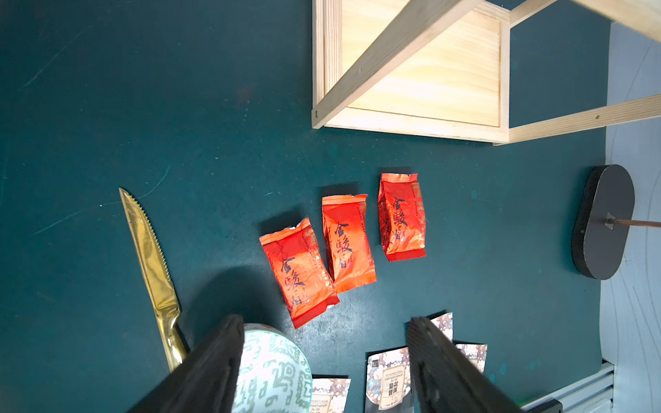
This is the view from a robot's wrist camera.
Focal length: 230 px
**What's the actual width across the bag at pixel [402, 224]?**
about 2.2 in

**What's the actual width across the packet at pixel [290, 245]?**
about 1.9 in

**What's the camera depth reading for the gold serrated knife?**
about 8.3 in

**What is the real-world size of the packet at pixel [290, 245] at its longest?**
about 3.6 in

**For this image, determine the depth of the bag at pixel [402, 224].**
about 11.0 in

